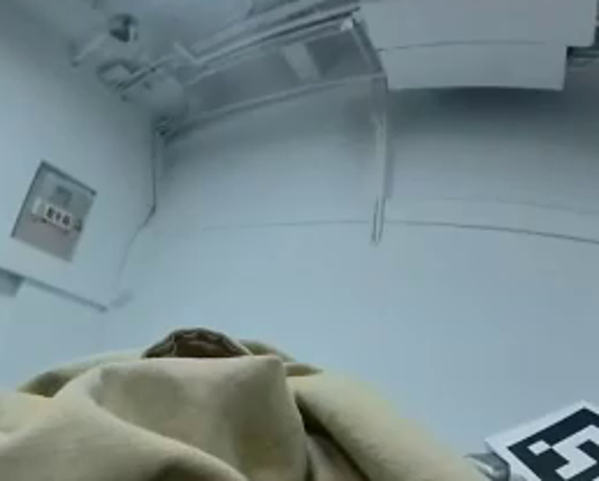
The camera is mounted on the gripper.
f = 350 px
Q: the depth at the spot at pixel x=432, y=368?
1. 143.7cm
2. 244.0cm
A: 1
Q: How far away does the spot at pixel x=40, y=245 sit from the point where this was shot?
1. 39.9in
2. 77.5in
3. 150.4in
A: 2
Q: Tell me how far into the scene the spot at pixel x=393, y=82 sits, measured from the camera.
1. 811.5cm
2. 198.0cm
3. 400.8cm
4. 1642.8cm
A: 2
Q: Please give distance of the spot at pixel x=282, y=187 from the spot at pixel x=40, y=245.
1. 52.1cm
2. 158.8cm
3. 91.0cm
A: 2
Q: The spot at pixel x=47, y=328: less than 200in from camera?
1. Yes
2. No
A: 1
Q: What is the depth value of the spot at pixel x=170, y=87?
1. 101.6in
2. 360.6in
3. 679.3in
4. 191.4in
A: 1
